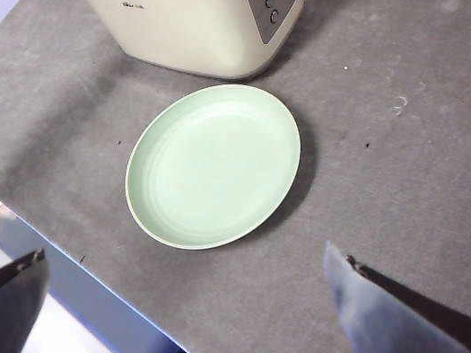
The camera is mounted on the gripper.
<question>How far should I advance the hand so its fingertips are level with the plate at [213, 166]? [centimetres]</question>
<answer>31cm</answer>
<question>Relative to the hand, does the plate at [213, 166] fall on the left or right?</question>
<answer>Right</answer>
